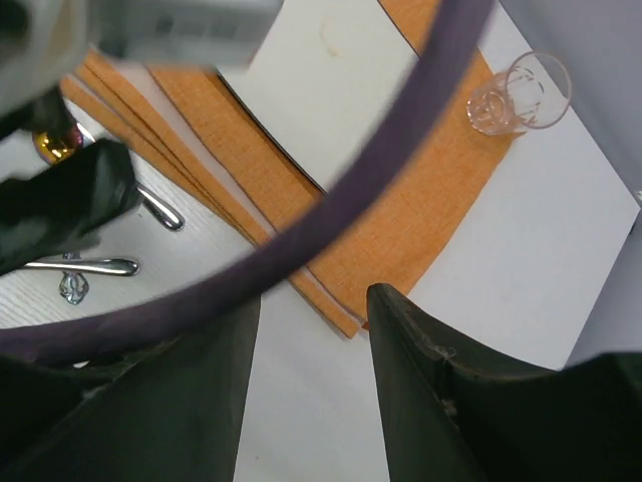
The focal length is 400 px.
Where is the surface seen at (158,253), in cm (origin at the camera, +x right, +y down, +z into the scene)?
(-14.1, 1.4, 34.8)

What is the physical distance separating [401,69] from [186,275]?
0.33m

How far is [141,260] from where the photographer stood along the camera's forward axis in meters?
0.34

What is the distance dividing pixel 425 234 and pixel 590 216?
0.33 metres

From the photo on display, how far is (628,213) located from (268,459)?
664 millimetres

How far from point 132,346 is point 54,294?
287mm

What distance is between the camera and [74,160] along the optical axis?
11.0cm

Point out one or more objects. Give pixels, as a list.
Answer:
- purple cable (334, 193)

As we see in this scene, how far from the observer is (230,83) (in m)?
0.37

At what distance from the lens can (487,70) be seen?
508mm

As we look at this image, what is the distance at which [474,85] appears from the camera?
502mm

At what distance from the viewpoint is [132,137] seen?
343 millimetres

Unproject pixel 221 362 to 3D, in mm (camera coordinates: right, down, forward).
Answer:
(-23, 29, 94)

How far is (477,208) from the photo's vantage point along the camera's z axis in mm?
501

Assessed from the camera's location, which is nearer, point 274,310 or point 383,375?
point 383,375

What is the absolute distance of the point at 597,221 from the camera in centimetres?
60.1

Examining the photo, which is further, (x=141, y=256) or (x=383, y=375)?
(x=141, y=256)

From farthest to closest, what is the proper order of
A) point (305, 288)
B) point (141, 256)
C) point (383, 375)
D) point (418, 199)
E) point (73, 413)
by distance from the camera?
point (418, 199) > point (305, 288) > point (141, 256) > point (383, 375) > point (73, 413)
